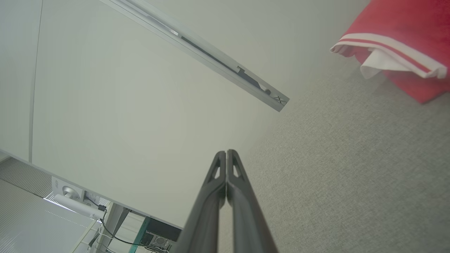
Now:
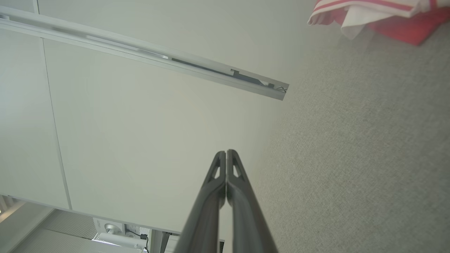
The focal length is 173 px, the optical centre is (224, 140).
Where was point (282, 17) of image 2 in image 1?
[300, 31]
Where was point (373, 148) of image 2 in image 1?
[359, 181]
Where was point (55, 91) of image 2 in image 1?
[45, 32]
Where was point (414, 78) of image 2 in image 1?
[411, 132]
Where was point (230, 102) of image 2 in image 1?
[228, 98]
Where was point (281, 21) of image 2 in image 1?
[297, 35]
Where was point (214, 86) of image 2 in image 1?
[216, 78]
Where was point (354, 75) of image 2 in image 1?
[357, 110]
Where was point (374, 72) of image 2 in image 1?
[377, 114]
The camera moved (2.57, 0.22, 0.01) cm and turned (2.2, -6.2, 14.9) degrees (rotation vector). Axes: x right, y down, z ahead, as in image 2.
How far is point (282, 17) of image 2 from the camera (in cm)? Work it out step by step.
Match in image 1: (300, 31)
Lens distortion: small
Corrected for the turn = (300, 31) rotated by (-2.2, 6.2, -14.9) degrees = (290, 17)
Disparity in x = 290 − 282 = 8 px, too small to triangulate
Depth by eye ≈ 61.1 cm
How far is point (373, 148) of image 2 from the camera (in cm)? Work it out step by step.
Match in image 1: (359, 181)
Lens distortion: small
Corrected for the turn = (359, 181) rotated by (-2.2, 6.2, -14.9) degrees = (401, 150)
Disparity in x = 401 − 373 = 28 px
Pixels from centre = 401 − 224 = 177 px
Depth = (focal length × move right − pixels from centre × move ahead) ÷ disparity = (173 × 2.57 − 177 × 0.01) ÷ 28 = (444.61 − 1.77) ÷ 28 = 442.84 ÷ 28 = 15.8 cm
